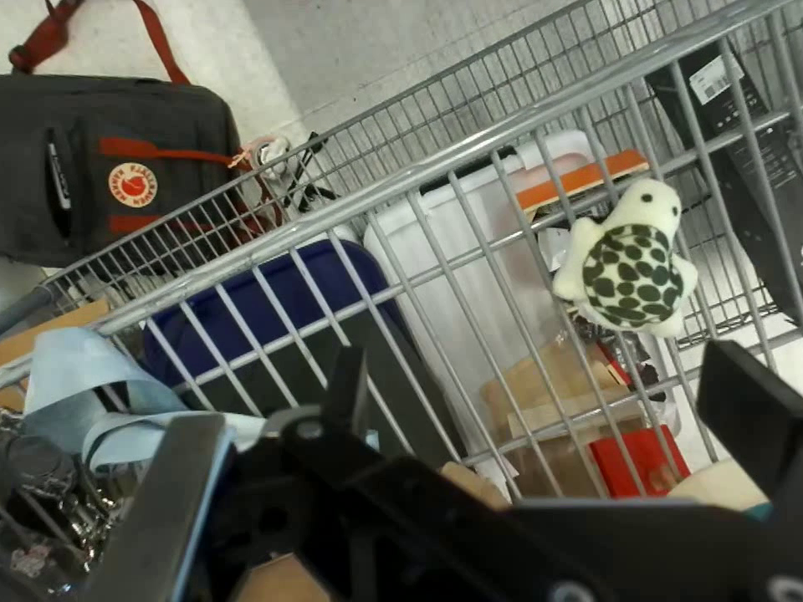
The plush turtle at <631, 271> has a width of 6 cm.
